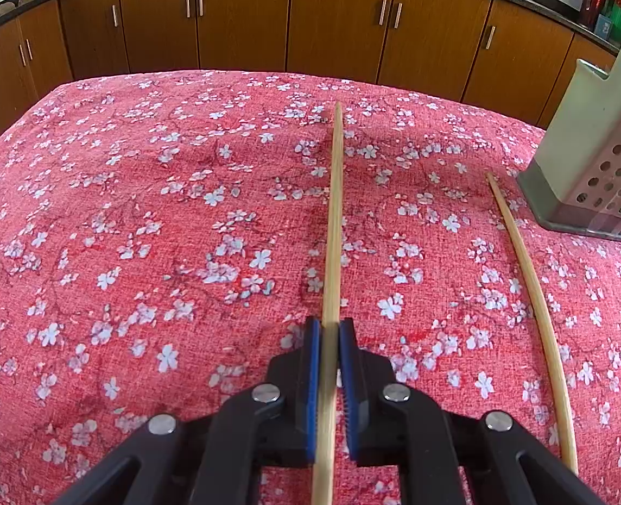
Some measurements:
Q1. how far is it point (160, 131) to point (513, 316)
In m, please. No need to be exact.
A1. roughly 0.25m

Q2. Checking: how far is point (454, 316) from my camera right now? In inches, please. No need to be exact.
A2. roughly 6in

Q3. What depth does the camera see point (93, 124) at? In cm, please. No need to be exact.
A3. roughly 22cm

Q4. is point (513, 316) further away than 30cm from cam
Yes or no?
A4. no

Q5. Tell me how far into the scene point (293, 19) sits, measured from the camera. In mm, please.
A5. roughly 1072mm

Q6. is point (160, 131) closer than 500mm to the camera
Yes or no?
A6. yes

